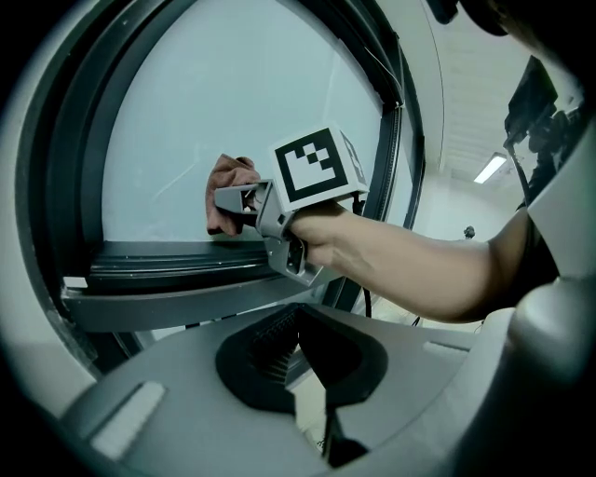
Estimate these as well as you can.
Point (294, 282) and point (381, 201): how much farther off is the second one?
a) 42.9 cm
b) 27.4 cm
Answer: b
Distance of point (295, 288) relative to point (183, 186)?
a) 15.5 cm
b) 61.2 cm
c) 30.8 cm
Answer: c
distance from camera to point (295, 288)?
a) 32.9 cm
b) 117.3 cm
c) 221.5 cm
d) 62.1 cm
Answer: a
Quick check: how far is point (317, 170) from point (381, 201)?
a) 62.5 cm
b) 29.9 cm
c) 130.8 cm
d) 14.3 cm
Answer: a
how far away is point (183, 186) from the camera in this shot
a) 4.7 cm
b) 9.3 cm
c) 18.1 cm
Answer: c
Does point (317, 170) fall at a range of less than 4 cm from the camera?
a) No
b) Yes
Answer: a
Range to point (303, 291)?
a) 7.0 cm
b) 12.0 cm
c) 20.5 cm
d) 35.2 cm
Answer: d
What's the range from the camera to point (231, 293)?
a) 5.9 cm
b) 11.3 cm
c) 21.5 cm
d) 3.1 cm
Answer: c
